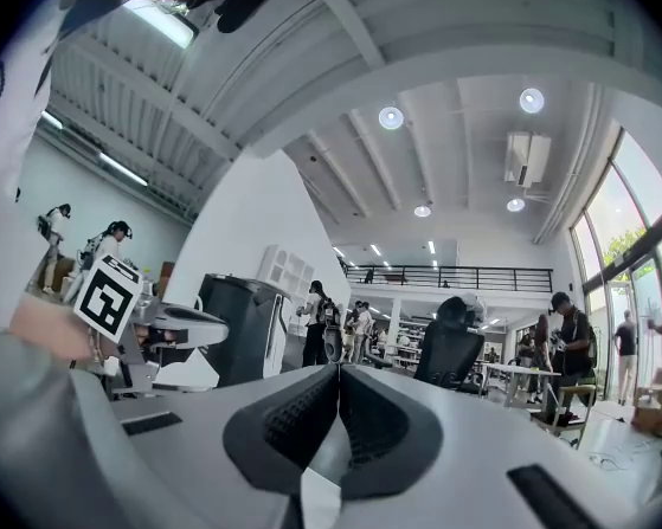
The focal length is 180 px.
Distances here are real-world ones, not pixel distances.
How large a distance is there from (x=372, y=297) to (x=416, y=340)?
7.154 ft

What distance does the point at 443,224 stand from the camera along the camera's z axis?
6141 millimetres

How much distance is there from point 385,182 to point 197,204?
5676 millimetres

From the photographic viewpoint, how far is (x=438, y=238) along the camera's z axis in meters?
6.238

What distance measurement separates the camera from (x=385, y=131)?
14.440 feet

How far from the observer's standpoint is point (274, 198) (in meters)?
2.880

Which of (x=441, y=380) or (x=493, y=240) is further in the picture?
(x=493, y=240)

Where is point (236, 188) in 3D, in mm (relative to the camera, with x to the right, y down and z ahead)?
(-945, -757, 1618)

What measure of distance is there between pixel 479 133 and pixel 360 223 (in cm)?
564.0

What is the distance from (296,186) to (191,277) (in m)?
2.598

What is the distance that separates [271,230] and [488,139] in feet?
19.141

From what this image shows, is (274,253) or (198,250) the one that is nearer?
(198,250)

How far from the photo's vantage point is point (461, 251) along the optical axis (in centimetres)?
553.9

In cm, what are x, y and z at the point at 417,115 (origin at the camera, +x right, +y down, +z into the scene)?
(215.2, -389.3, 357.4)

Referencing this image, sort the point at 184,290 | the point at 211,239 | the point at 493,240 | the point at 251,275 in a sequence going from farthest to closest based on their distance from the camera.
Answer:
the point at 493,240 → the point at 251,275 → the point at 211,239 → the point at 184,290

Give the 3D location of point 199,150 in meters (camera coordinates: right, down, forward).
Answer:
(-1.930, -1.668, 2.074)

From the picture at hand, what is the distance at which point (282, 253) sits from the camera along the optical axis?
9.497 feet

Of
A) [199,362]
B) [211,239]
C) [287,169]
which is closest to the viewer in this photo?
[199,362]

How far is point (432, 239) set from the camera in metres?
6.377

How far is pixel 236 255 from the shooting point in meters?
2.390

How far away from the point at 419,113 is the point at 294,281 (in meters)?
5.078

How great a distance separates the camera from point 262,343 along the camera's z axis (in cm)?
134.9

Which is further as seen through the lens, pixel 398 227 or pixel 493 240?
pixel 398 227
